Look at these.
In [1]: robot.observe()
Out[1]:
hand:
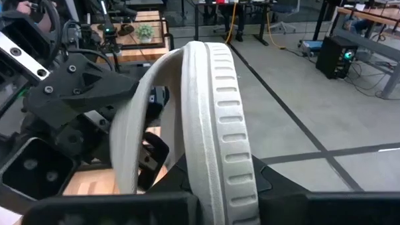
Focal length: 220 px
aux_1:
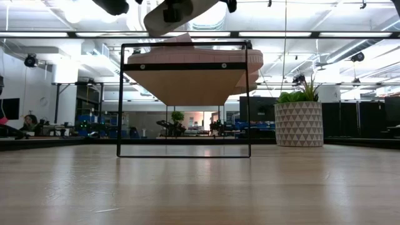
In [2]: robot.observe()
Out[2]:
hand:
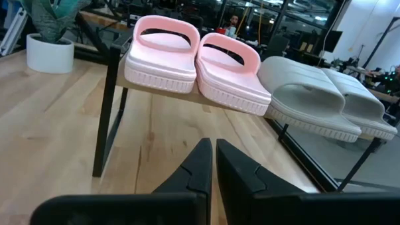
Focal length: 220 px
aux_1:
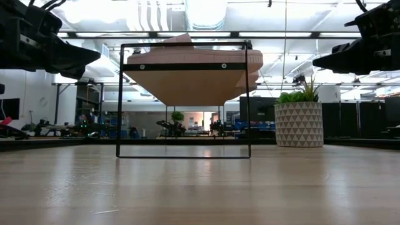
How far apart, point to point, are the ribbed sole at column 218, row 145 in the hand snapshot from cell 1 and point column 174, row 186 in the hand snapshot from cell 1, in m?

0.02 m

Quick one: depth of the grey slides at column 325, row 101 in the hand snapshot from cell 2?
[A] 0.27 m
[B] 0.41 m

[A] 0.27 m

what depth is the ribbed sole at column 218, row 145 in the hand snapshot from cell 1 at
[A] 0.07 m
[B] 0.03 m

[A] 0.07 m

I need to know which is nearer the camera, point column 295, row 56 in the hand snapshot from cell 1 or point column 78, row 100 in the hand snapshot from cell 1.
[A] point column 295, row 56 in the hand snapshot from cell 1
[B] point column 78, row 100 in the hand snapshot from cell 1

[B] point column 78, row 100 in the hand snapshot from cell 1

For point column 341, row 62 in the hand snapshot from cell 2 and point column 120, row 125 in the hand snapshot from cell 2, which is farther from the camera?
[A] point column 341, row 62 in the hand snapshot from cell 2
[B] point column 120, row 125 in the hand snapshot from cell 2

[A] point column 341, row 62 in the hand snapshot from cell 2

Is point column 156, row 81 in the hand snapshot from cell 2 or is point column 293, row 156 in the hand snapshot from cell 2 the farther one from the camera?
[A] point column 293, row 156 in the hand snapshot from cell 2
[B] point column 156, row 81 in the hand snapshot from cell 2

[A] point column 293, row 156 in the hand snapshot from cell 2

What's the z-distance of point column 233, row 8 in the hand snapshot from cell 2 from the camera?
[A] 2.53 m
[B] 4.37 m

[B] 4.37 m

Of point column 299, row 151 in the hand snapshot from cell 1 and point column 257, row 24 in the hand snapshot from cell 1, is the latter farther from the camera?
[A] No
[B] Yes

[B] Yes

